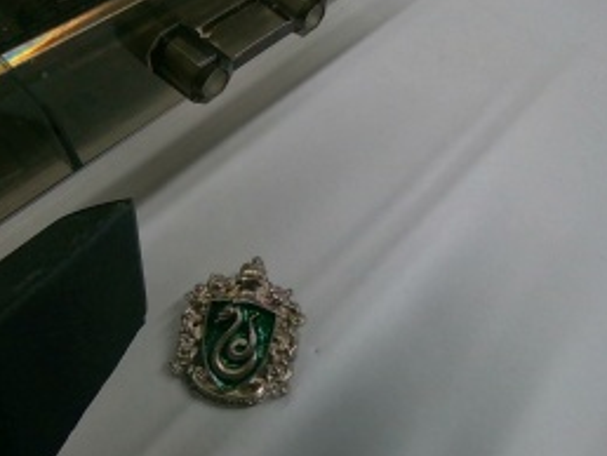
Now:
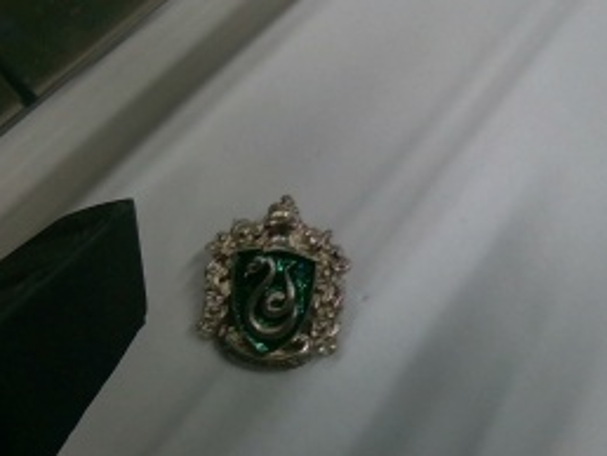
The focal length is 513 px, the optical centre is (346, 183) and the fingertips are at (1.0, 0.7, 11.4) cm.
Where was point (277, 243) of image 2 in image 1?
[245, 296]
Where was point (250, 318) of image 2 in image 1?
[216, 359]
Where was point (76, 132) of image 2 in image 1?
[85, 191]
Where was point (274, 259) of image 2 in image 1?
[241, 309]
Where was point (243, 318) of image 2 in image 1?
[210, 359]
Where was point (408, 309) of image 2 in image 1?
[352, 363]
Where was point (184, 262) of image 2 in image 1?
[164, 307]
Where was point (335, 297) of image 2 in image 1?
[290, 346]
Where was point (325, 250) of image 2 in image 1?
[285, 305]
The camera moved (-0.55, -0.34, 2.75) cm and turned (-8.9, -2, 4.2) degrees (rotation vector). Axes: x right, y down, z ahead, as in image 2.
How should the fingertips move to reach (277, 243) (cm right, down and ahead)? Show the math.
Match in image 1: (245, 296)
Lens distortion: small
With the camera's turn undone = (245, 296) rotated by (8.9, 2, -4.2) degrees = (271, 220)
Disparity in y = 220 - 243 = -23 px
Pixels from centre = 220 - 183 = 37 px
Depth = (focal length · move down - pixels from centre · move ahead) / disparity = (513 · (-0.34) - 37 · 2.75) / (-23) = (-174.42 - 101.75) / (-23) = -276.17 / (-23) = 12.0 cm
Right of the camera = (x - centre x) · depth / focal length = (277 - 346) · 12.0 / 513 = -1.6 cm
Down from the camera = (y - centre y) · depth / focal length = (243 - 183) · 12.0 / 513 = 1.4 cm
From the fingertips = (right, down, depth) - fingertips = (-1.6, 1.4, 12.0) - (1.0, 0.7, 11.4) = (-2.6, 0.7, 0.6) cm
Between the fingers? maybe
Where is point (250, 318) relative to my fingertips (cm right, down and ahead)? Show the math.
Match in image 1: (216, 359)
Lens distortion: small
With the camera's turn undone = (216, 359) rotated by (8.9, 2, -4.2) degrees = (249, 281)
Disparity in y = 281 - 318 = -37 px
Pixels from centre = 281 - 183 = 98 px
Depth = (focal length · move down - pixels from centre · move ahead) / disparity = (513 · (-0.34) - 98 · 2.75) / (-37) = (-174.42 - 269.5) / (-37) = -443.92 / (-37) = 12.0 cm
Right of the camera = (x - centre x) · depth / focal length = (250 - 346) · 12.0 / 513 = -2.2 cm
Down from the camera = (y - centre y) · depth / focal length = (318 - 183) · 12.0 / 513 = 3.2 cm
From the fingertips = (right, down, depth) - fingertips = (-2.2, 3.2, 12.0) - (1.0, 0.7, 11.4) = (-3.2, 2.5, 0.6) cm
Between the fingers? no
